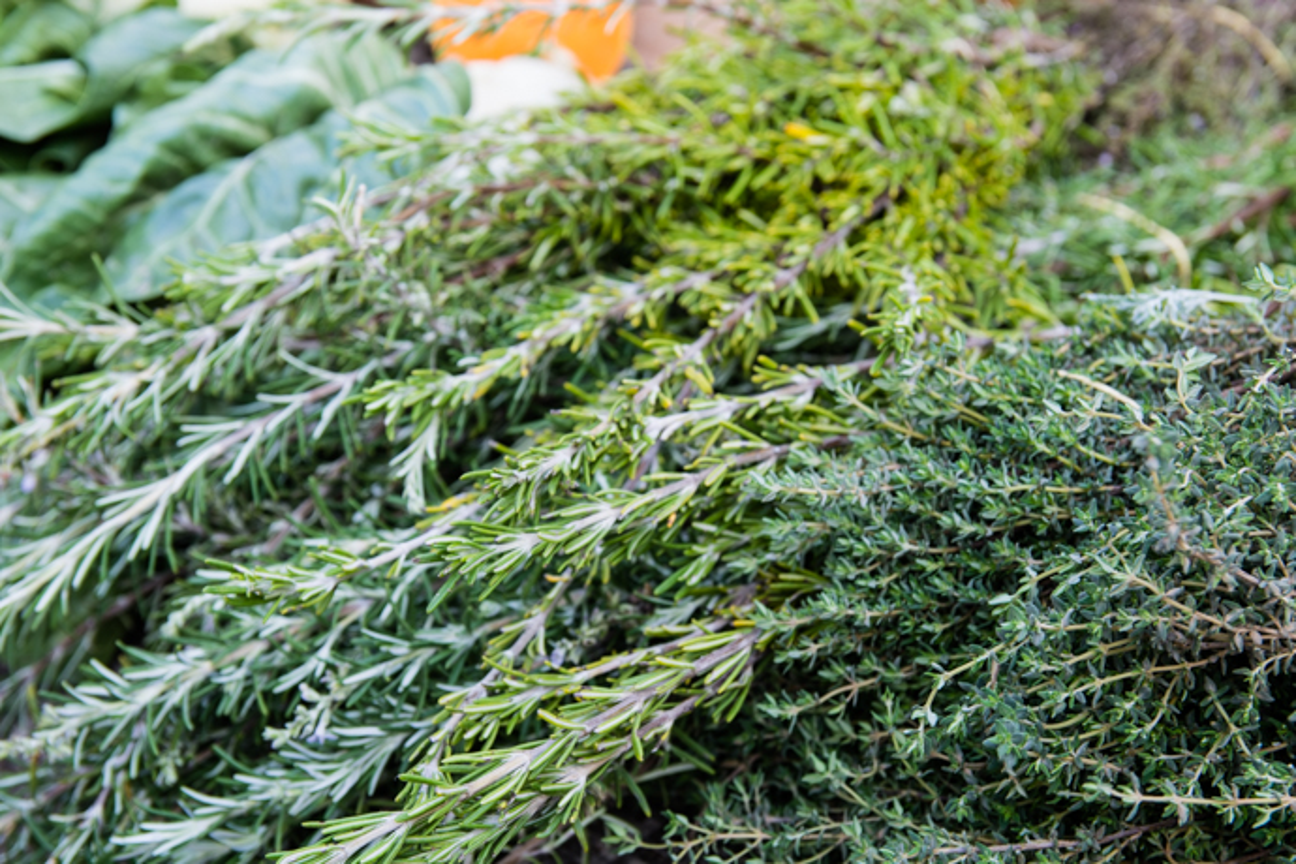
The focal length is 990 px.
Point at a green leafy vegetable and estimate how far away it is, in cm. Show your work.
Location: (271, 186)
Edges: (109, 273), (459, 77)
Apparent span = sqrt((459 - 109)^2 + (273 - 77)^2) = 401 px
Physical span: about 20.0 cm
Depth = focal length * physical span / apparent span = 990 * 20.0 / 401 = 49.4 cm
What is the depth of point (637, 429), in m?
0.32
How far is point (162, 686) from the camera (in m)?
0.34
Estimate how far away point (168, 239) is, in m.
0.49
